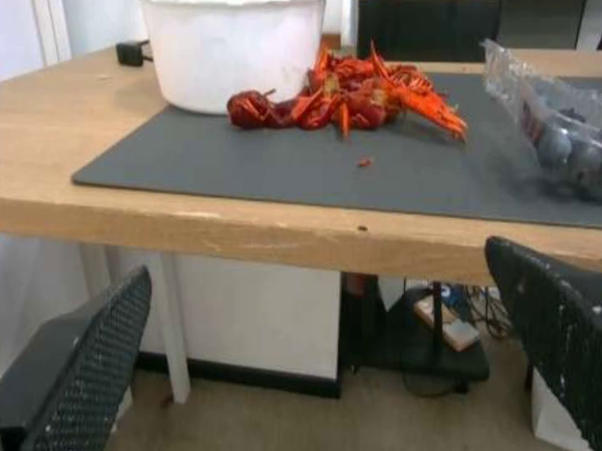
real distance point (175,300) to point (111,342) = 1.070 m
line length point (296,362) to point (580,40) = 2.425 m
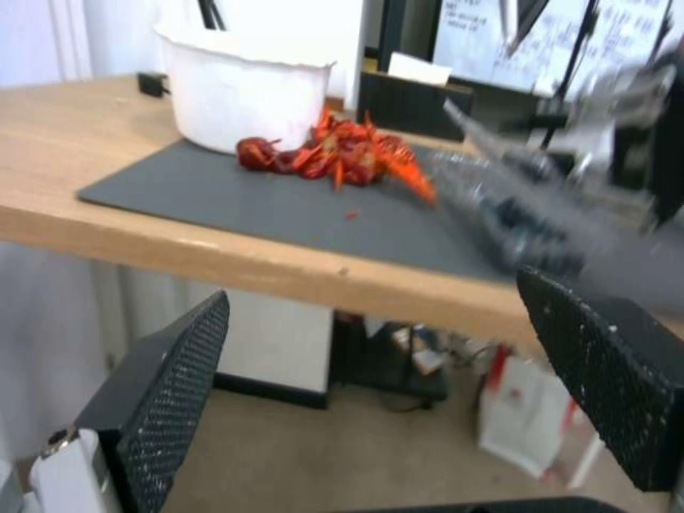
real distance point (221,60) to point (541,464) = 1.224 m
line length point (82,197) to point (184,340) = 0.258 m
